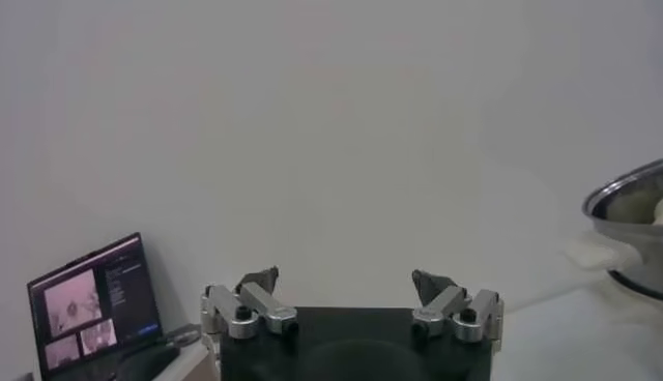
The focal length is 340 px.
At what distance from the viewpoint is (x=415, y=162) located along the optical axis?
0.682m

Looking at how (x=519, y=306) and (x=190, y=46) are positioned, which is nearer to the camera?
(x=519, y=306)

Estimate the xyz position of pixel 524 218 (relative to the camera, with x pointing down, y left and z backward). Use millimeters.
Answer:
(44, -370, -651)

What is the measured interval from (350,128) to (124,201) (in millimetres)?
583

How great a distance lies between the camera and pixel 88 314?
2.687ft

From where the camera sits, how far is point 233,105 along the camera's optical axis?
75.0 centimetres

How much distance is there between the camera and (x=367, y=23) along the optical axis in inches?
26.54

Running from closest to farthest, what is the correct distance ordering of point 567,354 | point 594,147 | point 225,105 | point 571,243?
point 571,243 → point 567,354 → point 594,147 → point 225,105

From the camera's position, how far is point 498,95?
64.0 centimetres

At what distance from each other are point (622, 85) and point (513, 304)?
1.458 ft

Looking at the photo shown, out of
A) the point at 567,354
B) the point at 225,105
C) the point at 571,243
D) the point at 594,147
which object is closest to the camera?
the point at 571,243

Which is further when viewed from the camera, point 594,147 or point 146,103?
point 146,103

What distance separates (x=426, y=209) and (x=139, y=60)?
2.391ft

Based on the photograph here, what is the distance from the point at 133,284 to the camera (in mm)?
797

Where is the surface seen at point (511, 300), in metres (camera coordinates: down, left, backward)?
(0.206, -0.353, -0.668)

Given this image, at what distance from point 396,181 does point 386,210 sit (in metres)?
0.062

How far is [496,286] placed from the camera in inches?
26.49

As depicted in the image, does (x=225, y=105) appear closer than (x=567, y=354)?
No

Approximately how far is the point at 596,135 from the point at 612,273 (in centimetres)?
36.4

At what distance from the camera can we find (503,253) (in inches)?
26.16

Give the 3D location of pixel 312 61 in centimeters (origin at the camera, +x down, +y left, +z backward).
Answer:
(-27.8, 4.0, -70.5)

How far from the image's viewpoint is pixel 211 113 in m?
0.762

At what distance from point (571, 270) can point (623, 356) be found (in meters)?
0.218
